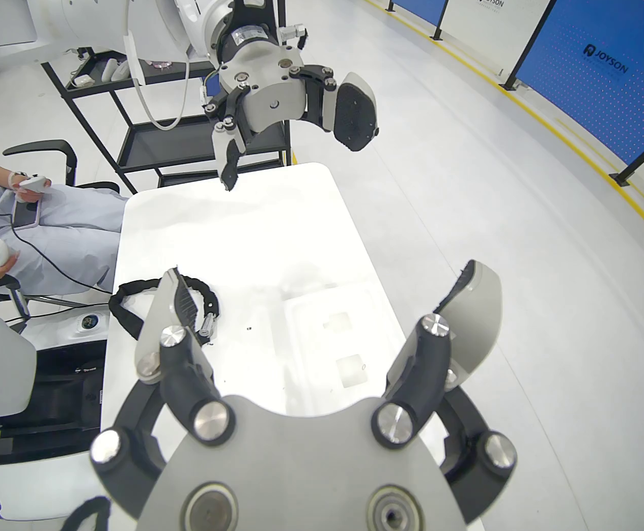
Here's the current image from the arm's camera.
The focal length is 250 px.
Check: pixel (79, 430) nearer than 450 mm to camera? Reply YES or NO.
NO
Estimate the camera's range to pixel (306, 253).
About 600 mm
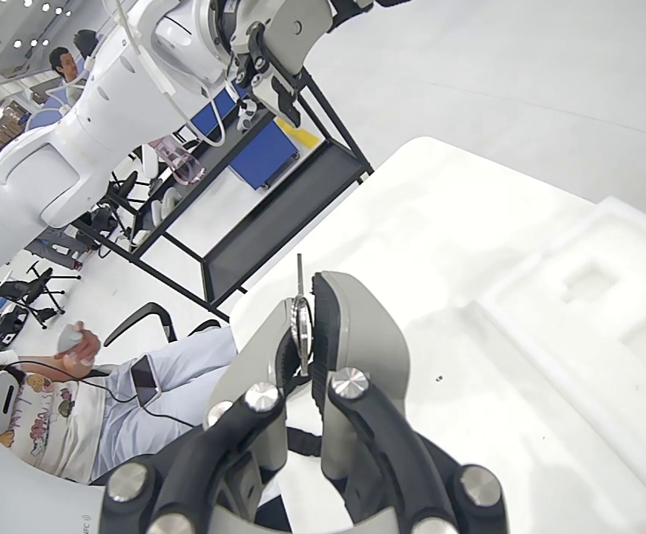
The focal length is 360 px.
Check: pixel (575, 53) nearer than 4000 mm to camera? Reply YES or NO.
YES
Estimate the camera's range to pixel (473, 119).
About 1761 mm
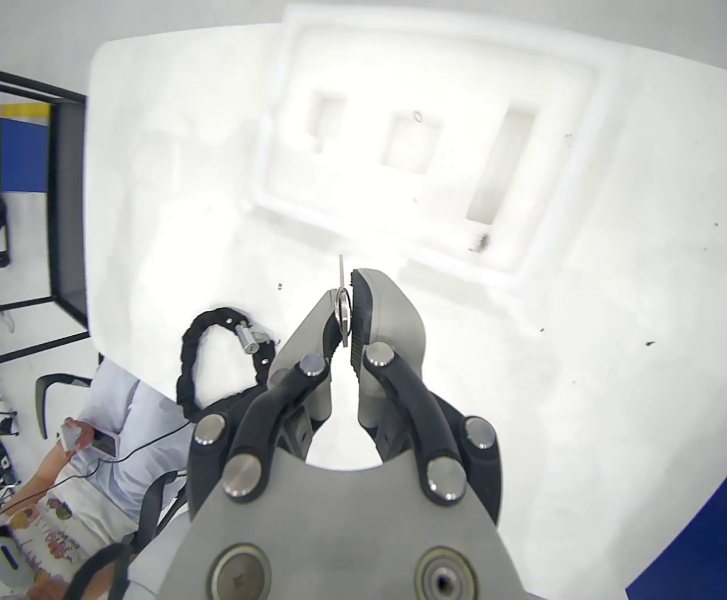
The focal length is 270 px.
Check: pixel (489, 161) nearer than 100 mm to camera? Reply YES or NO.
NO
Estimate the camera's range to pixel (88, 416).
About 713 mm
